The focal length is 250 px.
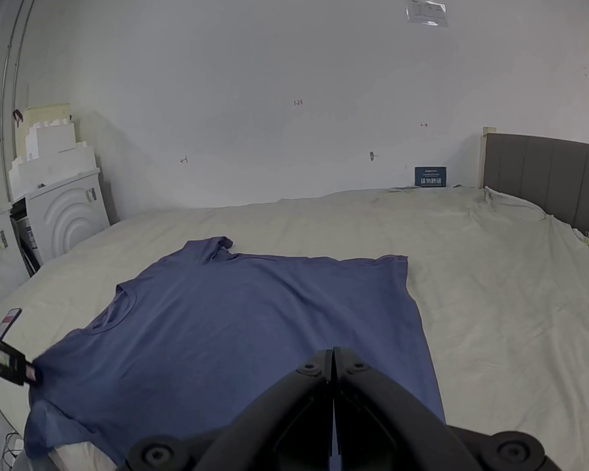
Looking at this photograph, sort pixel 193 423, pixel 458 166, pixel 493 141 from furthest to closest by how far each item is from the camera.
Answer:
pixel 458 166
pixel 493 141
pixel 193 423

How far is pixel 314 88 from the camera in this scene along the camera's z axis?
105.8 cm

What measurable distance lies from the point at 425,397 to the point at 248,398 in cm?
21.1

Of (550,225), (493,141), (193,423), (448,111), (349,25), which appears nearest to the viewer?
(193,423)

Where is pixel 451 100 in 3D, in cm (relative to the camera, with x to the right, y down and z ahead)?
(74.9, -69.3, 96.7)

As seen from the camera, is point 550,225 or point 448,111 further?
point 448,111

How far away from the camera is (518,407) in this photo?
163mm

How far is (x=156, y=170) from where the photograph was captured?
1306mm

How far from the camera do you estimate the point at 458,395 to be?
8.37 inches

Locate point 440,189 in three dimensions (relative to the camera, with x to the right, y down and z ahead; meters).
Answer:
(0.658, -0.218, 1.004)

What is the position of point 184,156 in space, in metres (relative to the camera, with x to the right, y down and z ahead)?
(-0.608, -0.420, 1.258)

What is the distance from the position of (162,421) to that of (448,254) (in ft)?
2.03

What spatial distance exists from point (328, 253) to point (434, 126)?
37.15 inches

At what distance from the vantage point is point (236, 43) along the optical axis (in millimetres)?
1013

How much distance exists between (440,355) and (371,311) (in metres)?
0.14

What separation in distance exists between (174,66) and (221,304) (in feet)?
4.34

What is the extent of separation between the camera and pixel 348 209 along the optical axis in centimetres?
90.1

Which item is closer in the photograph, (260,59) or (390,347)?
(390,347)

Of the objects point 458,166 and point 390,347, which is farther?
point 458,166

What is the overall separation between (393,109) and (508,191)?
65.1 centimetres

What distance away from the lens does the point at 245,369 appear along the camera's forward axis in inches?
12.25

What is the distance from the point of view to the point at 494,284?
0.37 m

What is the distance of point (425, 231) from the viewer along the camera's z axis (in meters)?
0.63
